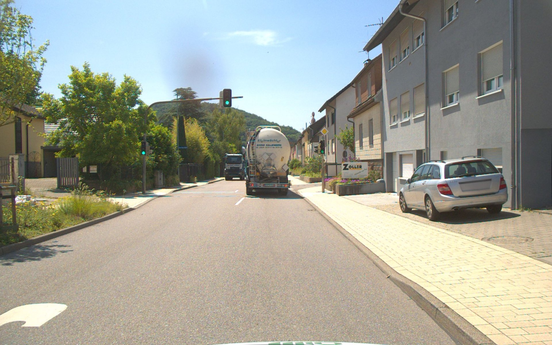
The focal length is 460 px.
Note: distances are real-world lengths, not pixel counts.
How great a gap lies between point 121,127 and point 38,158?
1745cm

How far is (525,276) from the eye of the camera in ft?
18.9

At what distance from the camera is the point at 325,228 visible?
12280mm

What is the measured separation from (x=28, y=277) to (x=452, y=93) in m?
14.3

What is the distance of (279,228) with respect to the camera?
1197cm

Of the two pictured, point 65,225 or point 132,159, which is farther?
point 132,159

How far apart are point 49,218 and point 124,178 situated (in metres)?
20.7

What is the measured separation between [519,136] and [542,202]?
1.66 m

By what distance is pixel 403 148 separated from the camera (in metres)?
22.3

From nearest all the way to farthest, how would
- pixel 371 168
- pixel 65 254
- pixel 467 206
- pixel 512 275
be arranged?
pixel 512 275 → pixel 65 254 → pixel 467 206 → pixel 371 168

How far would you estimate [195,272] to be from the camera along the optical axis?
6906 mm

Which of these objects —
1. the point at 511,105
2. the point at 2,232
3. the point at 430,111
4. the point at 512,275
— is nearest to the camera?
the point at 512,275

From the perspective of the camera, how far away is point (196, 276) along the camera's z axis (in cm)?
666

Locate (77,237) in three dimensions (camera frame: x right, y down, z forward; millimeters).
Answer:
(-4570, 1462, 10438)

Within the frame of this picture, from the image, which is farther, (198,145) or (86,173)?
(198,145)

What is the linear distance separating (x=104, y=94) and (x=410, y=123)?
17.4m

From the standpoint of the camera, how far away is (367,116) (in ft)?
98.0

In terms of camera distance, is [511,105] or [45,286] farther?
[511,105]

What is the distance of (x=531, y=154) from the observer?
38.0 feet

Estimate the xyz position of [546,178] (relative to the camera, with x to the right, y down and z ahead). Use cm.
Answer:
(664, 21, 1160)

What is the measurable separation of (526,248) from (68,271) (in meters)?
6.99

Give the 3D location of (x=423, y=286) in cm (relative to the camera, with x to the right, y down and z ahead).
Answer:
(175, 136, 568)

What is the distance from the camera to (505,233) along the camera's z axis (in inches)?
343
